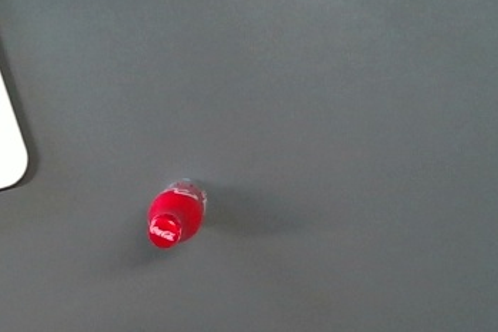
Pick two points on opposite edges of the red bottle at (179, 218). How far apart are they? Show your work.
Real size ≈ 5.1 cm
Endpoints: (157, 196), (194, 233)
Size in the image = √((194 - 157)² + (233 - 196)²) = 52 px
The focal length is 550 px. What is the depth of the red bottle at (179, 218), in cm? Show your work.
Distance from the camera = focal length × real size / size in the image = 550 × 5.1 / 52 = 53.9 cm
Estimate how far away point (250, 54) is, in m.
0.60
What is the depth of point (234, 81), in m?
0.61
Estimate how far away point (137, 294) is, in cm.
66.5
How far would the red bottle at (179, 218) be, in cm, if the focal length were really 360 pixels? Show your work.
Distance from the camera = focal length × real size / size in the image = 360 × 5.1 / 52 = 35.3 cm
